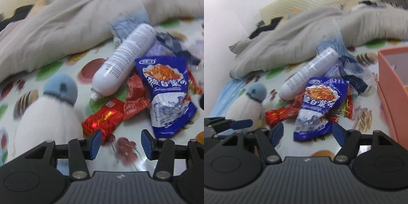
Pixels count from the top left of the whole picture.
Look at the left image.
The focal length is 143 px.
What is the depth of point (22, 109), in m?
0.335
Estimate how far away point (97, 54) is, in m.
0.428
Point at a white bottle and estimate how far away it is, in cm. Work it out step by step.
Pixel: (128, 60)
Edge pixels: (112, 54), (131, 70)
Span in pixels = √((131 - 112)² + (70 - 54)²) = 25 px
Actual span ≈ 5.3 cm
Depth = focal length × actual span / span in pixels = 143 × 5.3 / 25 = 30.3 cm
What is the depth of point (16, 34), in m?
0.354
